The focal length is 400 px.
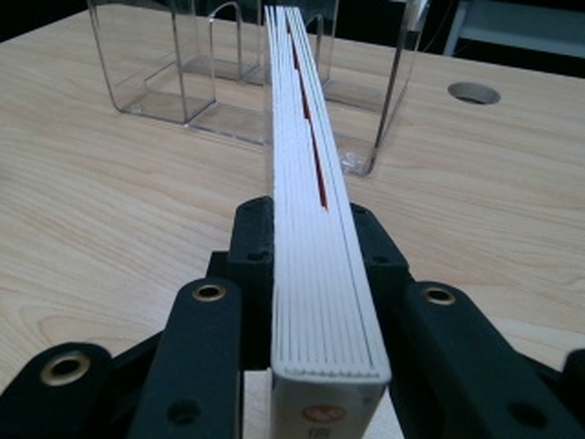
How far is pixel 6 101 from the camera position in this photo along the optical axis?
0.367 metres

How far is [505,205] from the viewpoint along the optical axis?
281 mm

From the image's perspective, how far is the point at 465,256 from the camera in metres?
0.245

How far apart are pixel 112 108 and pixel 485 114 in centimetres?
34.7

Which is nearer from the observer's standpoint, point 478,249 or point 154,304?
point 154,304

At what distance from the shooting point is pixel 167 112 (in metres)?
0.352

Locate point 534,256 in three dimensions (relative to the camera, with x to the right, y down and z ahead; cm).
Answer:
(14.5, 2.3, 24.7)

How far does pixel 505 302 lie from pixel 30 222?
0.294m

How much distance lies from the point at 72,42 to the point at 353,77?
1.151 feet

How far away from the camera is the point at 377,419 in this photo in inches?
6.89

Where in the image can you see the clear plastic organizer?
(247,63)

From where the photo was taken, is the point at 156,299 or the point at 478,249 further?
the point at 478,249

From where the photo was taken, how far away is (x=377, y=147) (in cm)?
28.0

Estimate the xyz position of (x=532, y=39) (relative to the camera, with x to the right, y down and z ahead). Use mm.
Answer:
(906, -681, 1553)

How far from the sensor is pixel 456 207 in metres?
0.278

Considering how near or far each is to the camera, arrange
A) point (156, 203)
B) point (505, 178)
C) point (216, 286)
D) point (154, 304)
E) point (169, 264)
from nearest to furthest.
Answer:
point (216, 286), point (154, 304), point (169, 264), point (156, 203), point (505, 178)

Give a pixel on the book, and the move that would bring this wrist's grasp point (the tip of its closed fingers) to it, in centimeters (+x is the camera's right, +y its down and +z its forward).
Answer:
(311, 211), offset (0.2, -1.0, -2.3)

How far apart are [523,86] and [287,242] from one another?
1.437 feet

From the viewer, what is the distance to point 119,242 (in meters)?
0.241
